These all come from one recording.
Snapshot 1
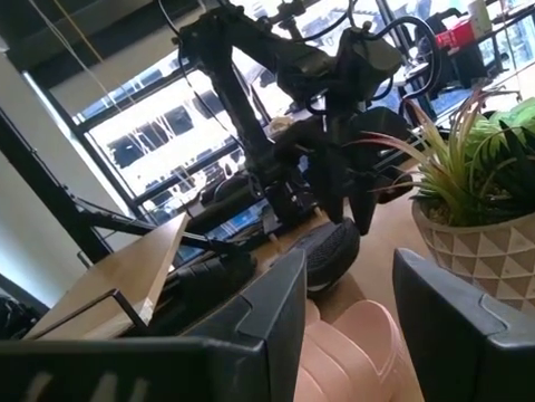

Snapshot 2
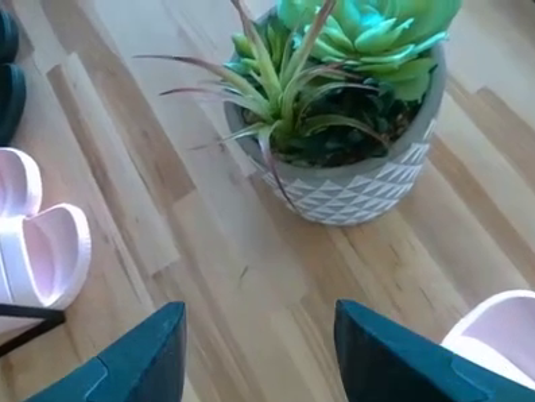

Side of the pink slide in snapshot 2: right.
